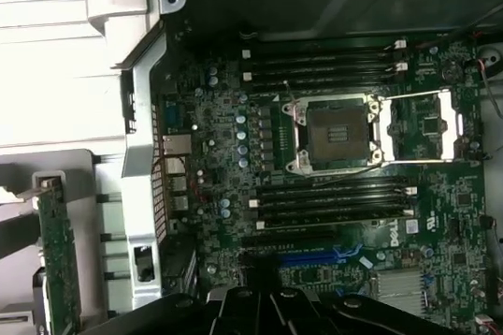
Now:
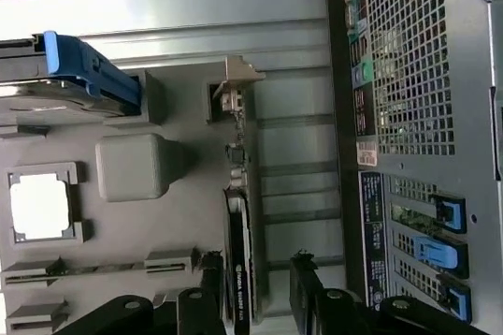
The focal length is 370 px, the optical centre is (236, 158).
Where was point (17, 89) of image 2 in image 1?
out of view
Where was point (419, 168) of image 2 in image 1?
hidden
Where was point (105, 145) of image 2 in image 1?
out of view
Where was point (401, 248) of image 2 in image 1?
hidden
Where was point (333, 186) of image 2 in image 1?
hidden
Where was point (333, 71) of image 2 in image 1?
hidden
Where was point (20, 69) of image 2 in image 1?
out of view
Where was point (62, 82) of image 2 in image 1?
out of view
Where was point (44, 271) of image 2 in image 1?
out of view
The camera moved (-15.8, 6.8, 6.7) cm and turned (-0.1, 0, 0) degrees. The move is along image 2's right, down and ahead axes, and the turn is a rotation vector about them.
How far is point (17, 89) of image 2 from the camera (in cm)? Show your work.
Same point in image 1: out of view, so can't triangulate
Estimated depth ≈ 15.0 cm
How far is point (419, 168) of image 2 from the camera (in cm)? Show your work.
Same point in image 1: hidden, so can't triangulate
Estimated depth ≈ 19.8 cm
